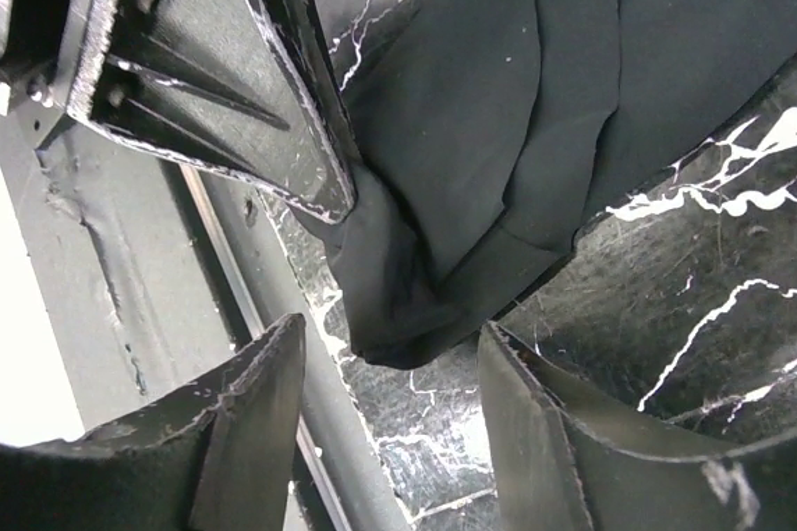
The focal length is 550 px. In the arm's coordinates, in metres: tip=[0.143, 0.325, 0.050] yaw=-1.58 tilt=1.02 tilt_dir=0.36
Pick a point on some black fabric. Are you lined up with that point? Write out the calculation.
Black fabric: pixel (574, 55)
Where the gripper would land if lowered straight down: (427, 327)
Offset right in the image ≈ 0.044 m
Offset up in the image ≈ 0.080 m
Image right, in the arm's axes = (cos(yaw), sin(yaw)) = (cos(-1.58), sin(-1.58)) = (-0.009, -1.000)
Image up, in the arm's axes = (-sin(yaw), cos(yaw)) = (1.000, -0.009)
Move = offset right * image right + offset up * image up = 0.044 * (-0.009, -1.000) + 0.080 * (1.000, -0.009) = (0.080, -0.045) m
New position = tip + move = (0.143, 0.325) + (0.080, -0.045) = (0.223, 0.280) m
Distance to move = sqrt(0.080^2 + (-0.045)^2) = 0.092 m
Lined up (within 0.02 m)? 0.092 >= 0.02, so no
